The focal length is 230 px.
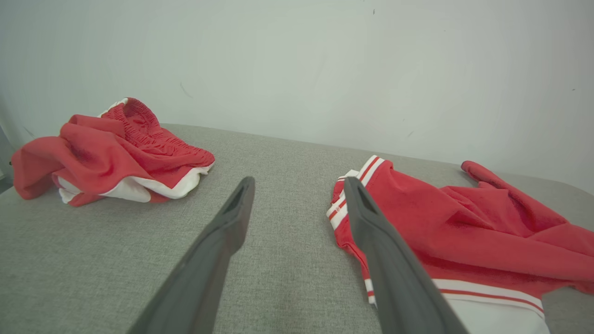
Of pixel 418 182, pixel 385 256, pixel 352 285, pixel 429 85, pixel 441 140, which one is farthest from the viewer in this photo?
pixel 441 140

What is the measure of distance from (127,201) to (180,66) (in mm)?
375

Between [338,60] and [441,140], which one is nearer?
[338,60]

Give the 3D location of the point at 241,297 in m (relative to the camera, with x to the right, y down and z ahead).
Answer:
(-0.039, 0.098, 0.159)

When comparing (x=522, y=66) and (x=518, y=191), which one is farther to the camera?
(x=522, y=66)

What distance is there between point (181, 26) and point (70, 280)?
47.4 centimetres

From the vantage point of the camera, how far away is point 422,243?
18.9 cm

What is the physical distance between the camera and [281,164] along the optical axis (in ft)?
1.025

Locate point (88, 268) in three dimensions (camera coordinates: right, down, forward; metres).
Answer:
(-0.154, 0.080, 0.161)

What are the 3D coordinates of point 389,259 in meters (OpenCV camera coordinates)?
(0.027, 0.029, 0.065)

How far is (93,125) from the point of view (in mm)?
236

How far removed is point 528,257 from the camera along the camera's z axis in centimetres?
19.1

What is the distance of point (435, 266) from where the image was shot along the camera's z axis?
19.2cm

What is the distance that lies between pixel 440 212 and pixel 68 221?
33.1cm

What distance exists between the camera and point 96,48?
1.533 feet

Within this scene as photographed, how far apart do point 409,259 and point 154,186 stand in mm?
201

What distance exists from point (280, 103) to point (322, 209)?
1.135 feet

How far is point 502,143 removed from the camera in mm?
583

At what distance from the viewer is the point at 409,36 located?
46.4 cm

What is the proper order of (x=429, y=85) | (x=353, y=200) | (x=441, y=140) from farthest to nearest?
(x=441, y=140), (x=429, y=85), (x=353, y=200)

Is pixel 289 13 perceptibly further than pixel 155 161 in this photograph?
Yes

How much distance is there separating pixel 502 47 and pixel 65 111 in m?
1.031

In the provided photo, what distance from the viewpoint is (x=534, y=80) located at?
1.659 ft
